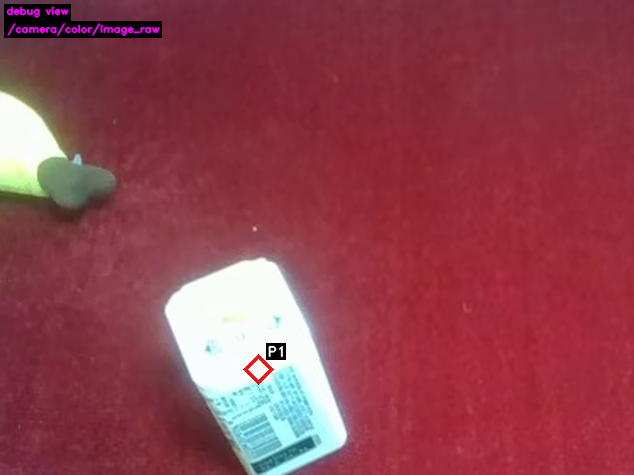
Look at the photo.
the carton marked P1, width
Something like 4.1cm.
